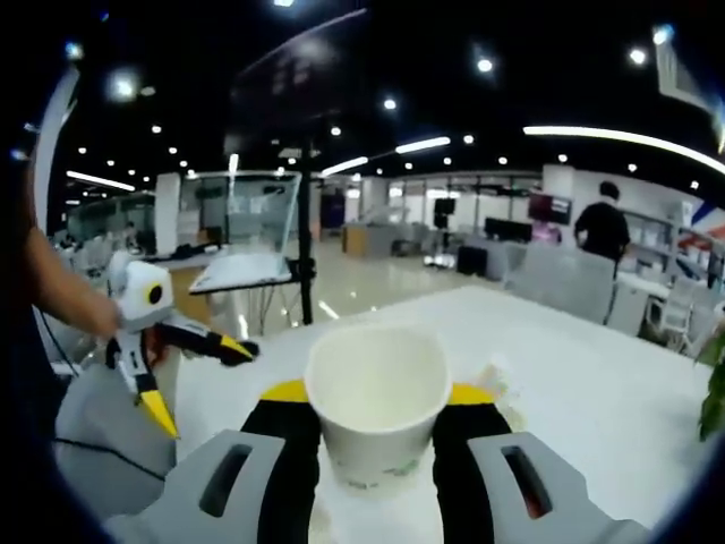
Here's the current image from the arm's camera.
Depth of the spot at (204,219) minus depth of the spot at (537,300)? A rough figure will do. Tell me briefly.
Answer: by 444cm
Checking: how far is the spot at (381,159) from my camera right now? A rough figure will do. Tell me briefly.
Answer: Estimated at 563cm.
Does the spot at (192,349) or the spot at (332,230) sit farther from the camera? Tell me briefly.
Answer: Looks like the spot at (332,230).
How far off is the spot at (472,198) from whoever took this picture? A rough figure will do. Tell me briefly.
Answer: 549cm from the camera.
